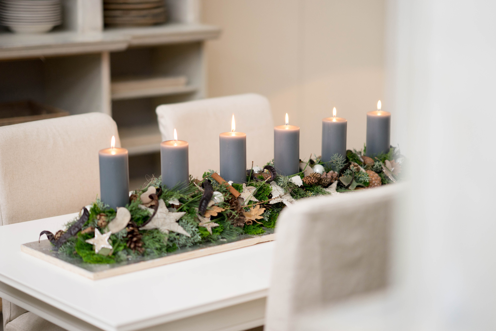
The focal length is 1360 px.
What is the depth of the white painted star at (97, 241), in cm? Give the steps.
Opposite edges: (95, 227), (95, 253)
Real size ≈ 6.4 cm
Size in pixels = 253 − 227 = 26 px
Distance = focal length × real size / size in pixels = 1360 × 6.4 / 26 = 334.8 cm
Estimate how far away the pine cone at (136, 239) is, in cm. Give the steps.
Opposite edges: (130, 221), (134, 251)
Real size ≈ 7.5 cm
Size in pixels = √((134 − 130)² + (251 − 221)²) = 30 px
Distance = focal length × real size / size in pixels = 1360 × 7.5 / 30 = 340.0 cm
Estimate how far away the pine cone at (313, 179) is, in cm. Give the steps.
Opposite edges: (302, 179), (320, 178)
Real size ≈ 5.0 cm
Size in pixels = √((320 − 302)² + (179 − 178)²) = 18 px
Distance = focal length × real size / size in pixels = 1360 × 5.0 / 18 = 377.8 cm
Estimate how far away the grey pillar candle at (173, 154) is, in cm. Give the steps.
Opposite edges: (175, 128), (176, 185)
Real size ≈ 14.8 cm
Size in pixels = √((176 − 175)² + (185 − 128)²) = 57 px
Distance = focal length × real size / size in pixels = 1360 × 14.8 / 57 = 353.1 cm
